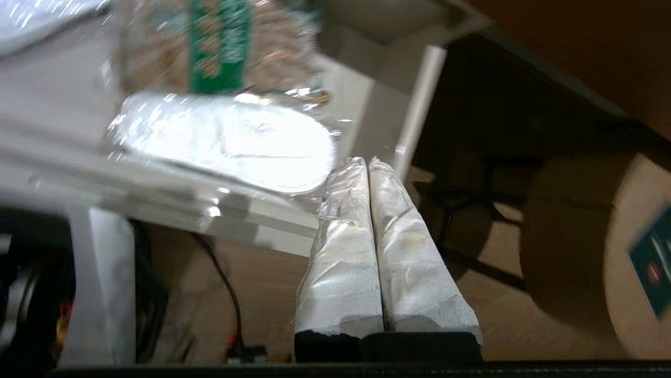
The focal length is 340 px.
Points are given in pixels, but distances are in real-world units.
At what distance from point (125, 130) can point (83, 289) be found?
297 mm

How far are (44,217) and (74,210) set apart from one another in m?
0.044

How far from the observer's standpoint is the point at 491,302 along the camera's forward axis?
51.60 inches

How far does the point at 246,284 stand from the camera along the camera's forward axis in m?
0.931

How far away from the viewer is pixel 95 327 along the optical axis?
0.521 meters

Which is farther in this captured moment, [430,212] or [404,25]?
[430,212]

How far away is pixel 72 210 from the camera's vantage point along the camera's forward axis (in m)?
0.525

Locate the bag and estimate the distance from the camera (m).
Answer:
(217, 44), 0.382 m

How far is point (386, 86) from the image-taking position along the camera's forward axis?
46.1 cm

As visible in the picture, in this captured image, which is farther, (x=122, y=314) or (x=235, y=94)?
(x=122, y=314)

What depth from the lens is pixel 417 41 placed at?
41.0 cm

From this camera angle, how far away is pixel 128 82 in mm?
387

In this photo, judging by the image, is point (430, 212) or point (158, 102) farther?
point (430, 212)

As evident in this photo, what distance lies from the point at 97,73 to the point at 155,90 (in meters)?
0.083

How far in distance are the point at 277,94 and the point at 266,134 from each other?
59 mm

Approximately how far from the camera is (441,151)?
111.6 cm

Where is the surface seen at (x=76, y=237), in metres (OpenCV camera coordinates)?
(-0.416, 0.073, 0.527)

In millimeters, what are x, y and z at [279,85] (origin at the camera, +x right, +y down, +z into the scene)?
(-79, -141, 450)
